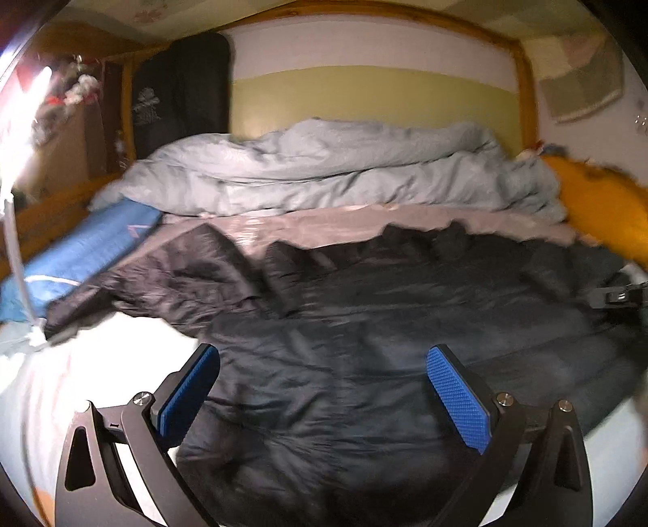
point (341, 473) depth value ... 98 millimeters
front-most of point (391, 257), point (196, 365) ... Point (196, 365)
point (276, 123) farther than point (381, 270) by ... 558 millimeters
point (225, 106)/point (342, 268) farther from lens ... Point (225, 106)
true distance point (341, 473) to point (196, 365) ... 91 millimeters
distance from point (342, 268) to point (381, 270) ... 58 millimeters
